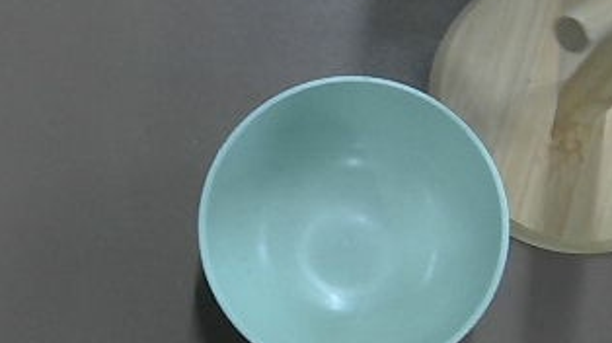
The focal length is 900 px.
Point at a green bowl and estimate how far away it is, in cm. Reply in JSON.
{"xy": [355, 213], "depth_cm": 43.8}
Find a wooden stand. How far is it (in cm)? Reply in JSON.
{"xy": [607, 135], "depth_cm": 44.4}
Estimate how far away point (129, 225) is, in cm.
44.9
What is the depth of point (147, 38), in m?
0.467
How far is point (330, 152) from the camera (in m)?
0.431
